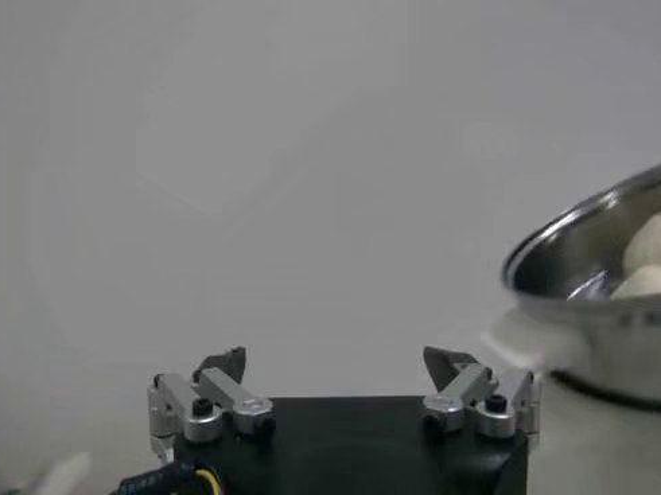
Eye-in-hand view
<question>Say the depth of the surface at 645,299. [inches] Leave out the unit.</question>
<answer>9.1</answer>
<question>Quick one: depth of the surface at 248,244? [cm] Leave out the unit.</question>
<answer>62.9</answer>
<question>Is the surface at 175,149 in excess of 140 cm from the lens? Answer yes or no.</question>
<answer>no</answer>
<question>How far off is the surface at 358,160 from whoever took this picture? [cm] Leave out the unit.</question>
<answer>62.0</answer>
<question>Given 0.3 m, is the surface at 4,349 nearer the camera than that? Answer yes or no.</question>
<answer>no</answer>
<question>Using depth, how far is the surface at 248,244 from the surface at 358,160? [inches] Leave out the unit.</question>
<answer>7.7</answer>
